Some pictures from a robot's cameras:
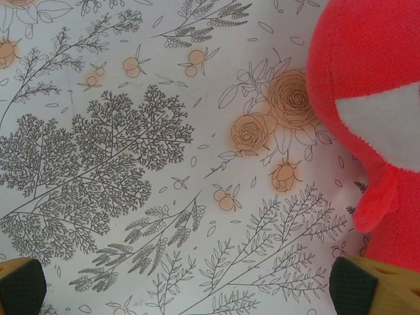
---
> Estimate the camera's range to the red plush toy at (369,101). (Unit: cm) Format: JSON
{"answer_cm": 13.2}
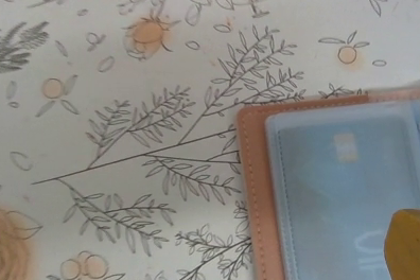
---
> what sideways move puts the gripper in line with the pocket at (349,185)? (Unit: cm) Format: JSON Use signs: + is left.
{"left_cm": -6.7}
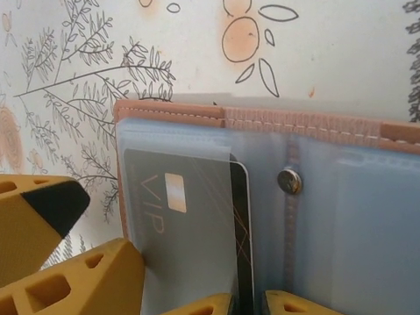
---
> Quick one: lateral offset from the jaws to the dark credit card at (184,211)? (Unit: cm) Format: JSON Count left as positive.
{"left_cm": 1.9}
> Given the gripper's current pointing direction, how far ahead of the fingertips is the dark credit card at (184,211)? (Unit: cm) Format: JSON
{"answer_cm": 1.9}
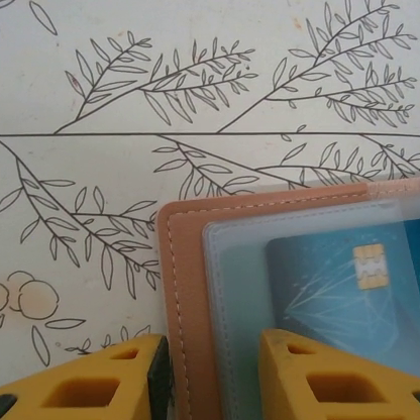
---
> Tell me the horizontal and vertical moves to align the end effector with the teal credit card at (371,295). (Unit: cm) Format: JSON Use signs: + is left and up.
{"left_cm": -4.1, "up_cm": 0.6}
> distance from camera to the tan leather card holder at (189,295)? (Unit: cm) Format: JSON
{"answer_cm": 9.7}
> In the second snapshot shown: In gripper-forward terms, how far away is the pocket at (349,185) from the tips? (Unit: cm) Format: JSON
{"answer_cm": 6.3}
